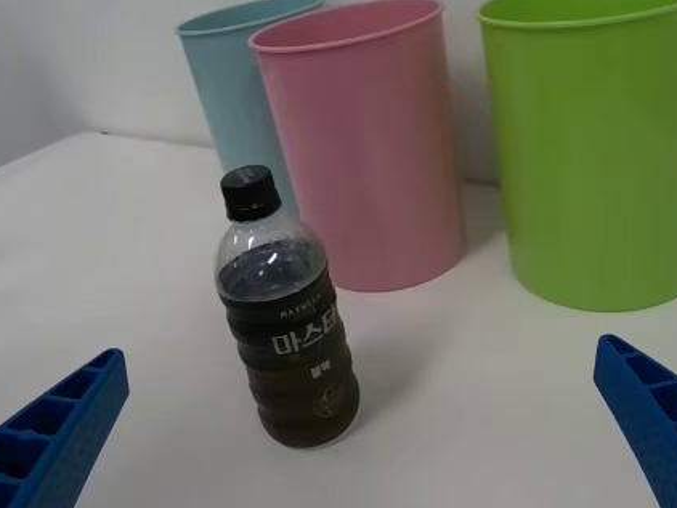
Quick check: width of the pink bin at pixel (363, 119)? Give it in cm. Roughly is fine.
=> Around 14 centimeters across.
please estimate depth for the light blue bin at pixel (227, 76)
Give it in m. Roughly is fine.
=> The light blue bin at pixel (227, 76) sits about 0.63 meters away.
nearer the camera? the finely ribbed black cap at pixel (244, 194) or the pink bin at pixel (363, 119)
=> That's the finely ribbed black cap.
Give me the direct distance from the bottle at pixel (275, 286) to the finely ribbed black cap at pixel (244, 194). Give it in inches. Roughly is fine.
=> 2 inches
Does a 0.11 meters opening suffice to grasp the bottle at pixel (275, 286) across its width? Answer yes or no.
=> Yes
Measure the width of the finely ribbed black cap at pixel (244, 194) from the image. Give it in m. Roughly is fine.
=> I'd say 0.03 meters.
